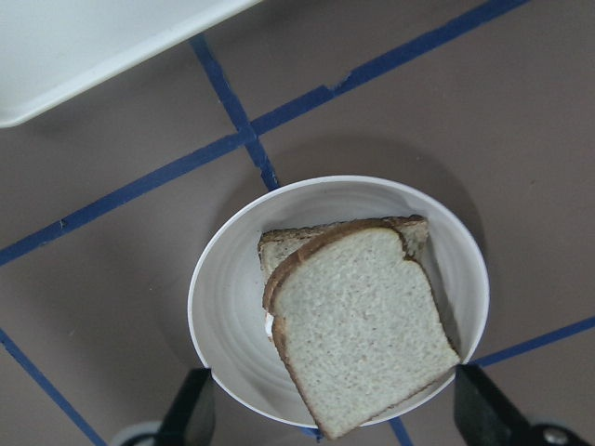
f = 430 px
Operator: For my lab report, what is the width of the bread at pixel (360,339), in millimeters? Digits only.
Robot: 102
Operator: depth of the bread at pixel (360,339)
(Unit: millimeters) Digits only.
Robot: 272
